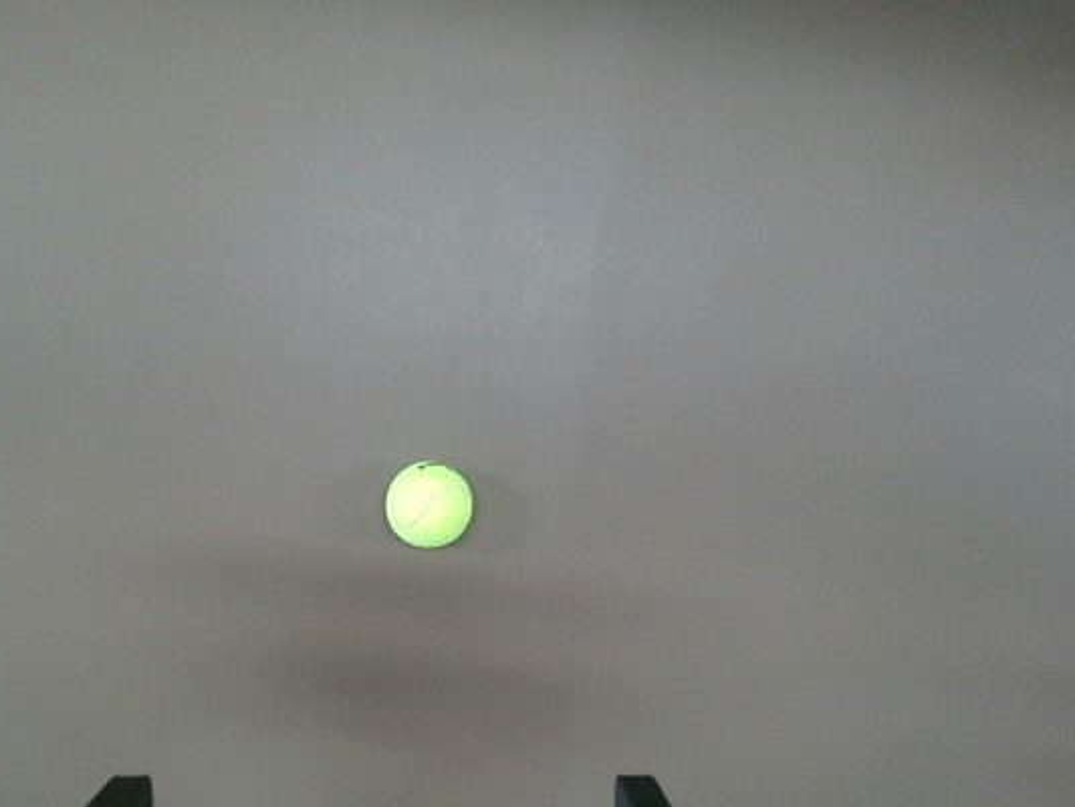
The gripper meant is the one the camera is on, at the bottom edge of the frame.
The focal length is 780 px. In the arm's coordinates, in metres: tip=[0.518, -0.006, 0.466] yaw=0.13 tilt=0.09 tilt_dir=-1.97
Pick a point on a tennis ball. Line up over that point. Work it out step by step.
Tennis ball: pixel (426, 503)
Where the gripper would land: (448, 479)
Gap right in the picture ≈ -0.017 m
Gap up in the picture ≈ -0.017 m
Picture right, in the arm's axes = (cos(yaw), sin(yaw)) = (cos(0.13), sin(0.13)) = (0.992, 0.130)
Picture up, in the arm's axes = (-sin(yaw), cos(yaw)) = (-0.130, 0.992)
Move = gap right × picture right + gap up × picture up = -0.017 × (0.992, 0.130) + (-0.017) × (-0.130, 0.992) = (-0.015, -0.019) m
Goal = tip + move = (0.518, -0.006) + (-0.015, -0.019) = (0.503, -0.025) m
Distance to move = √((-0.015)² + (-0.019)²) = 0.024 m
Lined up before the move (within 0.02 m)? 0.024 ≥ 0.02, so no
